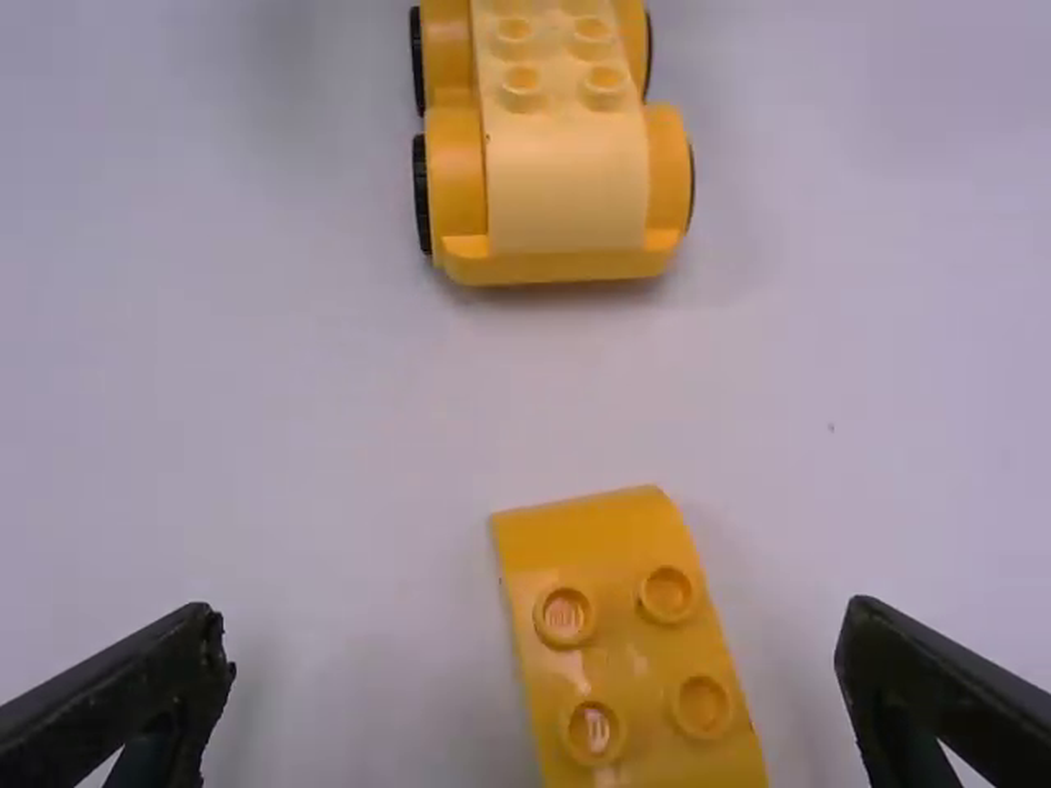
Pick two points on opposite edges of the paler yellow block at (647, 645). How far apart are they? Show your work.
Real span ≈ 3.1 cm
Edges: (521, 673), (720, 630)
Span in the image = sqrt((720 - 521)^2 + (673 - 630)^2) = 204 px
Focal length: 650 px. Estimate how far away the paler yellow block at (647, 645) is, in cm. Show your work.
Distance from the camera = focal length * real span / span in the image = 650 * 3.1 / 204 = 9.9 cm
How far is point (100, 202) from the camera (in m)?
0.159
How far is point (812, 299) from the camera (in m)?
0.157
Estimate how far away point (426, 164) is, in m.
0.132
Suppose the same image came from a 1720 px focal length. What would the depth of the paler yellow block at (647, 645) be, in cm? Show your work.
Distance from the camera = focal length * real span / span in the image = 1720 * 3.1 / 204 = 26.1 cm
